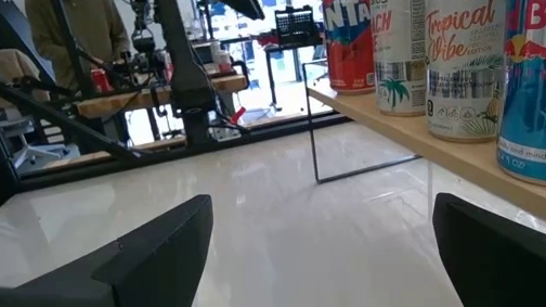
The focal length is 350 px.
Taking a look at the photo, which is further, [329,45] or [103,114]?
[103,114]

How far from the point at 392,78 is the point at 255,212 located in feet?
0.965

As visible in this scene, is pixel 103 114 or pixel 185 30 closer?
pixel 185 30

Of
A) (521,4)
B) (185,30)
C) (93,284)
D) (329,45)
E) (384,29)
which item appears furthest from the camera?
(185,30)

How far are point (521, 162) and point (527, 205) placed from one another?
22 mm

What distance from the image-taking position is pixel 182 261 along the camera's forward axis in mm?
86

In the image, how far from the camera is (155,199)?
624 mm

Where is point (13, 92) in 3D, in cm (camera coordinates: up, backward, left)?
(12.8, -77.7, 54.6)

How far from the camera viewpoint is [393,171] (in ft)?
1.835

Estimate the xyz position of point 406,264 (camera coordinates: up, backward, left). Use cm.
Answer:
(-11.6, -36.1, -14.0)

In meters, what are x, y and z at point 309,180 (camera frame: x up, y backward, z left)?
(-0.045, -0.585, -0.061)

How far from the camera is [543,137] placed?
6.25 inches

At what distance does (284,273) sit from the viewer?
385 millimetres

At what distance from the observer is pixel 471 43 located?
0.211m

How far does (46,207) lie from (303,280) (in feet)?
1.788

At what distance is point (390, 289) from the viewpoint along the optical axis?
1.105 ft

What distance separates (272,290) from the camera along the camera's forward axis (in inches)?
14.38

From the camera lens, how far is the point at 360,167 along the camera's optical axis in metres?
0.595

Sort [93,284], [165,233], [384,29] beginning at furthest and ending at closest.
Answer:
[384,29] → [165,233] → [93,284]

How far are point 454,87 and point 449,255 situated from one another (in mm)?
166

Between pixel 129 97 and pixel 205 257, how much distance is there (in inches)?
65.27

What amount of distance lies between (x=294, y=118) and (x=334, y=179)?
1.045 feet
